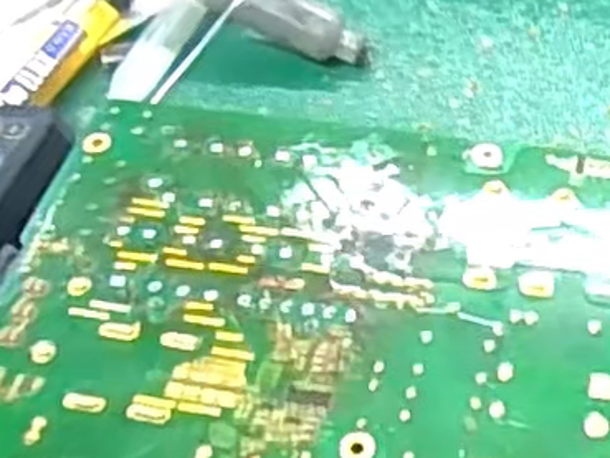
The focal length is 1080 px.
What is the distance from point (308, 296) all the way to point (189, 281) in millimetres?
31

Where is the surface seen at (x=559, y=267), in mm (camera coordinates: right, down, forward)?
(62, 9, 258)

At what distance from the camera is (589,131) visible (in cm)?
33.5

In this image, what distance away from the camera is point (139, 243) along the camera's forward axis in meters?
0.284

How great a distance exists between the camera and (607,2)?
1.230ft

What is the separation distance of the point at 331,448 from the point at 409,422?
0.018 meters

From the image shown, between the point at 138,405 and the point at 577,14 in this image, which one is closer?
the point at 138,405

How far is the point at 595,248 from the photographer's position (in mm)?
259

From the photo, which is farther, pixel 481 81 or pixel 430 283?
pixel 481 81

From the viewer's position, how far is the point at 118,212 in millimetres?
292

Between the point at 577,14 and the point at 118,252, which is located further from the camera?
the point at 577,14

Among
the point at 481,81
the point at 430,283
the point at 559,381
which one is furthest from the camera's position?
the point at 481,81

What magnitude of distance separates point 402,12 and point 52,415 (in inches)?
7.70

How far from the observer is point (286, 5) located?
1.170ft

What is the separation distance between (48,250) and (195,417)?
6.9 centimetres

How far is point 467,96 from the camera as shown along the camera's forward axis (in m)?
0.351

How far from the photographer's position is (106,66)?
0.368m

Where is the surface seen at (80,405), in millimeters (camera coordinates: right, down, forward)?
(-51, 40, 255)

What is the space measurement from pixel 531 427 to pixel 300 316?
62 millimetres

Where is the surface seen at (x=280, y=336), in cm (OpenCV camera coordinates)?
(-0.5, 2.5, 25.6)

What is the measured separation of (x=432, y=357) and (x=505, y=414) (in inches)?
0.88

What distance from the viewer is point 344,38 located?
360 millimetres

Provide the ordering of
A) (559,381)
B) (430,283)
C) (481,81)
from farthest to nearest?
(481,81), (430,283), (559,381)
